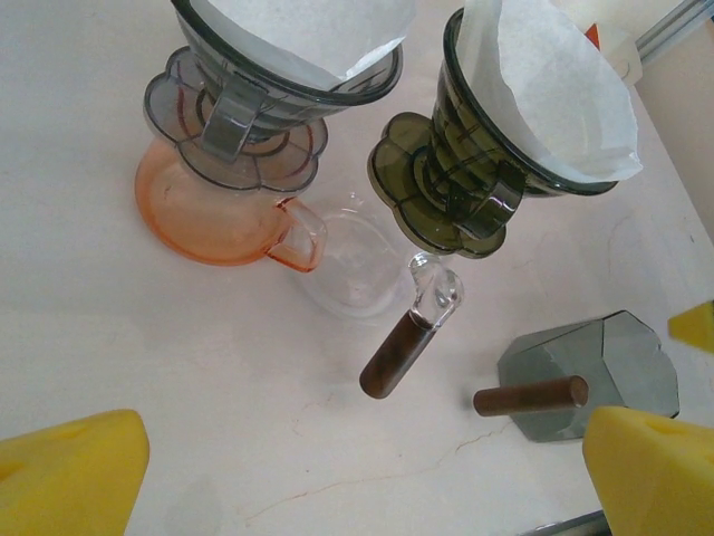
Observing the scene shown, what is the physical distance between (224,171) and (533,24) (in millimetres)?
156

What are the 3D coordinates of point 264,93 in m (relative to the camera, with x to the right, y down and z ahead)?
(-0.034, -0.064, 0.161)

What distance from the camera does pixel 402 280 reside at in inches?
14.08

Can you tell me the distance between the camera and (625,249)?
55.0 centimetres

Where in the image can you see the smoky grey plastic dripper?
(248,156)

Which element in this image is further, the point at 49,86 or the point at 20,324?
the point at 49,86

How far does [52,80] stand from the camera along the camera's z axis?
0.286 m

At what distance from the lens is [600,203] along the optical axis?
569 millimetres

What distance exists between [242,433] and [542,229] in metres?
0.380

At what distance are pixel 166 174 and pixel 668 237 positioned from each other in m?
0.666

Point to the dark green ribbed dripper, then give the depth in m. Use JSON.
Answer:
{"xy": [446, 190], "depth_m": 0.227}

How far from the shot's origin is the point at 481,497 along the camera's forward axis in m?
0.313

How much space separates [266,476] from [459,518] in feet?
0.461

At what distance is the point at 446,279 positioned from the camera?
23.6 centimetres

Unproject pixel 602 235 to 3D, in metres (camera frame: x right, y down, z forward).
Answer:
(0.304, -0.040, 0.539)

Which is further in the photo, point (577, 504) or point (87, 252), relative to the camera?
point (577, 504)

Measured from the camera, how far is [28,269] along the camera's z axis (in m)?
0.237

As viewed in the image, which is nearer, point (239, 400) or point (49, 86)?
point (239, 400)

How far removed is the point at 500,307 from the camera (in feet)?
1.310
